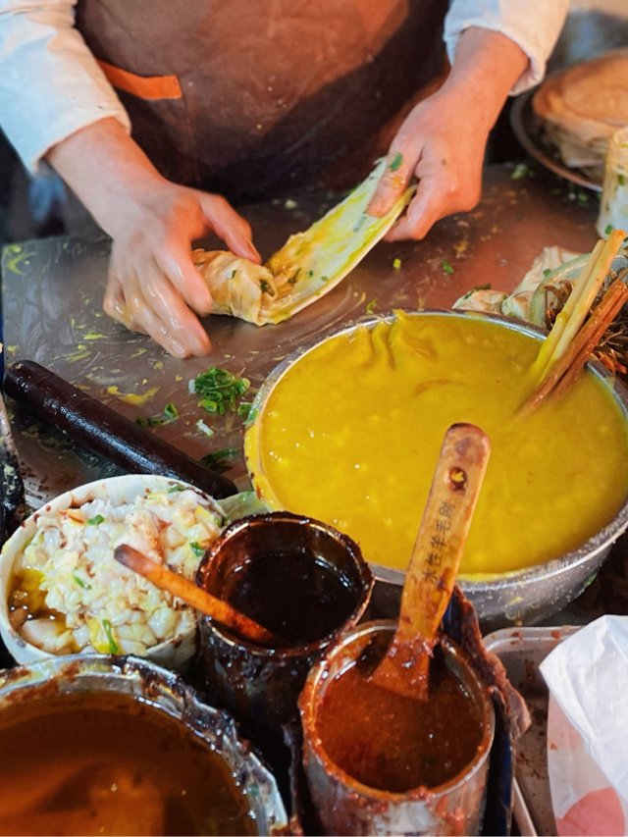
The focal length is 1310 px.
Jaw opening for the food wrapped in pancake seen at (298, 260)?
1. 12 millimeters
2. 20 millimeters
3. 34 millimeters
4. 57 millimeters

4

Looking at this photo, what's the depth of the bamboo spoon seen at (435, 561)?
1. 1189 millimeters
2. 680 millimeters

2

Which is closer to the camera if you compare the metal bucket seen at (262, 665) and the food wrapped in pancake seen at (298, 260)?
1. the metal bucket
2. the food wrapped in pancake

1

